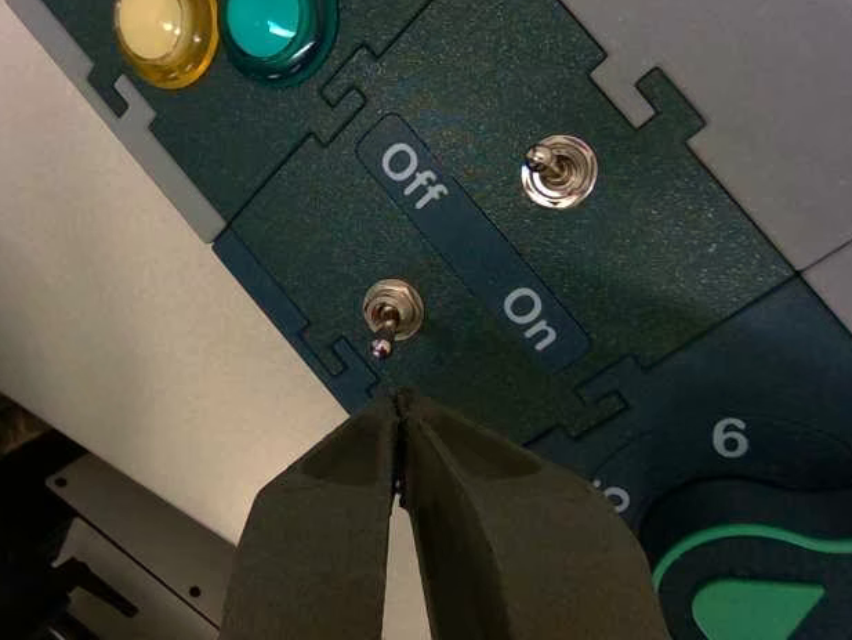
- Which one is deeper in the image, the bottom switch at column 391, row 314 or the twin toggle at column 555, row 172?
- the bottom switch
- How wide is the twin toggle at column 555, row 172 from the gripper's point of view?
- 1.8 cm
